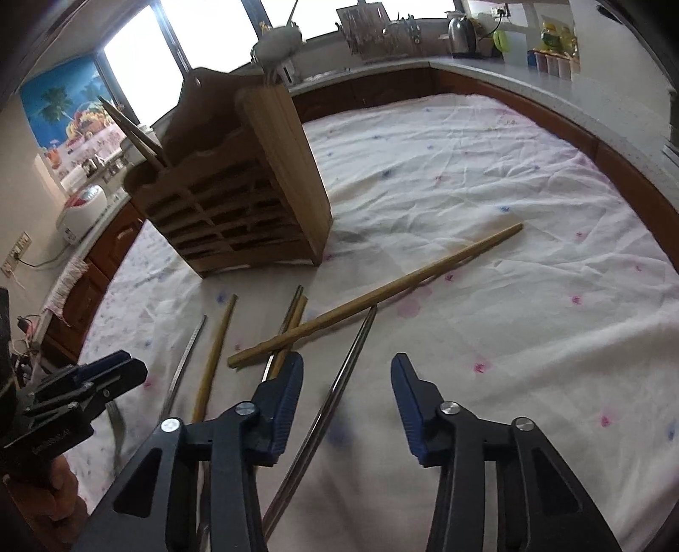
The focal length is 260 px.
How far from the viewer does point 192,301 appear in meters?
0.23

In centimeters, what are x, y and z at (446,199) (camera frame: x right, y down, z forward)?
(8.9, -8.0, 20.7)

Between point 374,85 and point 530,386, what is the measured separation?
1203 millimetres

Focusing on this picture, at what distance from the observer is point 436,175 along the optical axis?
0.23 m

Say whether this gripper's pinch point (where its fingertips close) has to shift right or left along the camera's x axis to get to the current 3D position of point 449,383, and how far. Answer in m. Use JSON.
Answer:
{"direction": "right", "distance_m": 0.053}

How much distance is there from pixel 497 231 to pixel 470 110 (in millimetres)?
316

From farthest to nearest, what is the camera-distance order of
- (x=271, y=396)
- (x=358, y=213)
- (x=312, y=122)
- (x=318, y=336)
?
1. (x=312, y=122)
2. (x=358, y=213)
3. (x=318, y=336)
4. (x=271, y=396)

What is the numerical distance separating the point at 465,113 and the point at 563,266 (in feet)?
1.10

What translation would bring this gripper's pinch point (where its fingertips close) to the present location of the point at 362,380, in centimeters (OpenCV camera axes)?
(0.9, 1.3, 0.9)

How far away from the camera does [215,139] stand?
159 millimetres

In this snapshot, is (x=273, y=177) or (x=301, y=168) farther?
(x=301, y=168)

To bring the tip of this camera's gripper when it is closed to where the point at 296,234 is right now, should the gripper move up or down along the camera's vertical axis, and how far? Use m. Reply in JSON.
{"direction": "up", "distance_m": 0.077}

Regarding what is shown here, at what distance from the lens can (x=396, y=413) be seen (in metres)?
0.12

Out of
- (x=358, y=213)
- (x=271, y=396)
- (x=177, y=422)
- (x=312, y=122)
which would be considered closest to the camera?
(x=177, y=422)

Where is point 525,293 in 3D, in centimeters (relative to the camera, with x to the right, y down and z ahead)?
(11.3, 0.1, 13.6)

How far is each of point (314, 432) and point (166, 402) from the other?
5.25 inches

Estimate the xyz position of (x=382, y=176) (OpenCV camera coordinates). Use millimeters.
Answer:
(40, -121, 257)

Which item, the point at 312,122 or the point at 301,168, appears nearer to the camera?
the point at 301,168

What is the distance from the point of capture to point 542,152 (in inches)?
8.50

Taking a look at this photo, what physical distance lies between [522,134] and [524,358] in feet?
1.06

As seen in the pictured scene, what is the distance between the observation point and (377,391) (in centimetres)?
13.2

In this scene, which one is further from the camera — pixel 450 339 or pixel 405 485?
pixel 450 339

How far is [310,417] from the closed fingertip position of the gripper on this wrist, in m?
0.04

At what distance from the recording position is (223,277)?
0.753 feet

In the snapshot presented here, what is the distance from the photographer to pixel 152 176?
0.562ft

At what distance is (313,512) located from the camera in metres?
0.10

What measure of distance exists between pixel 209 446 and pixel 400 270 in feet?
0.50
